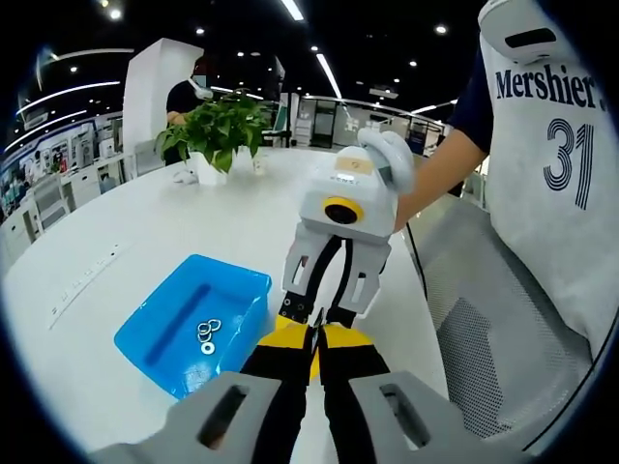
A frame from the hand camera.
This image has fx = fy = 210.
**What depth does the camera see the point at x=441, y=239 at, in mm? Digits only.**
337

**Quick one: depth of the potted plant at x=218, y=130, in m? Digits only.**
0.502

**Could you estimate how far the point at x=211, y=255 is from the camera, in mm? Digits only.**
325

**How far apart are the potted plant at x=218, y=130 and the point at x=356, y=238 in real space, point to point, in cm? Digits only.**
55.0

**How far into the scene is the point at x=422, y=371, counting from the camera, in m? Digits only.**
0.171

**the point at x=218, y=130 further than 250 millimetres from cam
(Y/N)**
Y

